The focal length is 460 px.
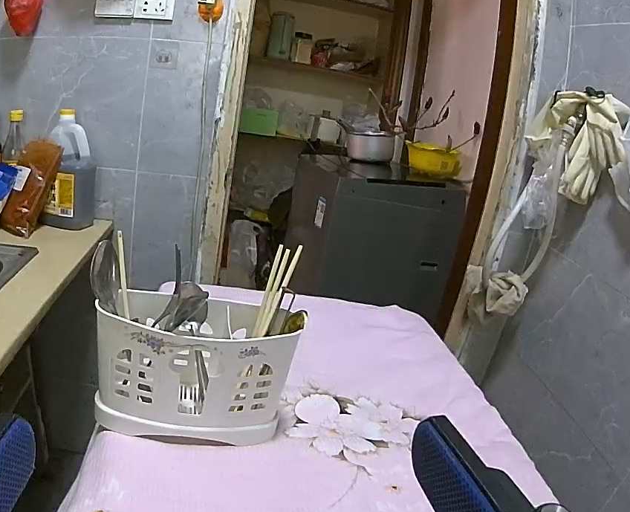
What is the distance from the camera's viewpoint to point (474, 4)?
153.8 centimetres

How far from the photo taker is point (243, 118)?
2.065 metres

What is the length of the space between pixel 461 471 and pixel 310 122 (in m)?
2.270

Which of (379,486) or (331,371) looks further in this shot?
(331,371)

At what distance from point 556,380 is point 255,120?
1680 millimetres

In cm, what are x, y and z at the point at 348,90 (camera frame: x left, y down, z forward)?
(-19.5, -84.9, 225.5)

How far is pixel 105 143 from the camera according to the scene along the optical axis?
908mm

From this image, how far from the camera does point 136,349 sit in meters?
0.362

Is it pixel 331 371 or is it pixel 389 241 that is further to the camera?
pixel 389 241

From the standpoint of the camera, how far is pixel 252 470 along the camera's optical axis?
39.1 cm

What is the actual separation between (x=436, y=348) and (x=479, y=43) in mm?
1317

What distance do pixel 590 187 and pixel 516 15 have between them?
49.3 centimetres

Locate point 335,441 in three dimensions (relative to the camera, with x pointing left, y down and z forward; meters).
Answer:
(-0.027, 0.192, 0.452)

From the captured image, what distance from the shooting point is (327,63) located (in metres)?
2.185

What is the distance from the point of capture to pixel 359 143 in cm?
172.8

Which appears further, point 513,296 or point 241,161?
point 241,161

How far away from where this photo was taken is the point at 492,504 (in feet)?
0.247

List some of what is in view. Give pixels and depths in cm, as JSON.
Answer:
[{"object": "white plastic utensil caddy", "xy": [198, 377], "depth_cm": 37.9}, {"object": "open doorway", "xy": [380, 68], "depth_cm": 223.9}]
